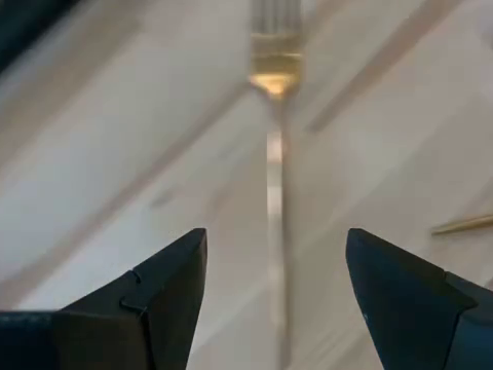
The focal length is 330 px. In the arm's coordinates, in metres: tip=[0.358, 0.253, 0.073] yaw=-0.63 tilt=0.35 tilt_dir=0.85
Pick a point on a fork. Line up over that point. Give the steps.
Fork: at (275, 185)
Going straight down, the gripper lands at: (266, 221)
Error right in the image ≈ 0.005 m
Error up in the image ≈ 0.021 m
Image right, in the arm's axes = (cos(yaw), sin(yaw)) = (cos(-0.63), sin(-0.63)) = (0.808, -0.589)
Image up, in the arm's axes = (-sin(yaw), cos(yaw)) = (0.589, 0.808)
Move = error right × image right + error up × image up = 0.005 × (0.808, -0.589) + 0.021 × (0.589, 0.808) = (0.016, 0.014) m
Target = tip + move = (0.358, 0.253) + (0.016, 0.014) = (0.374, 0.267) m
Distance to move = √(0.016² + 0.014²) = 0.021 m
Lined up before the move (within 0.02 m)? 0.021 ≥ 0.02, so no
